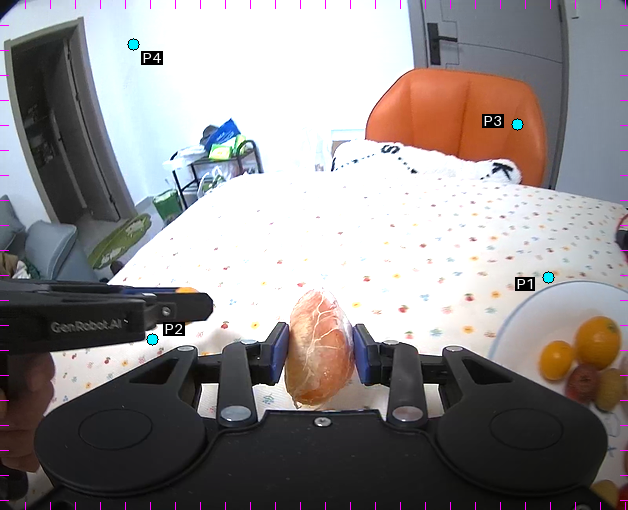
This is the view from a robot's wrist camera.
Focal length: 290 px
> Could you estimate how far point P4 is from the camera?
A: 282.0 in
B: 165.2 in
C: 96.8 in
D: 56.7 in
D: 56.7 in
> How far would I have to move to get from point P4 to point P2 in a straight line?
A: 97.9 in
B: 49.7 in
A: 97.9 in
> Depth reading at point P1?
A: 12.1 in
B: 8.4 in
B: 8.4 in
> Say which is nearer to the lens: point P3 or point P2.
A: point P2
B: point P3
A: point P2
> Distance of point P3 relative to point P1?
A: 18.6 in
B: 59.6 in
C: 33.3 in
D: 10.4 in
A: 18.6 in
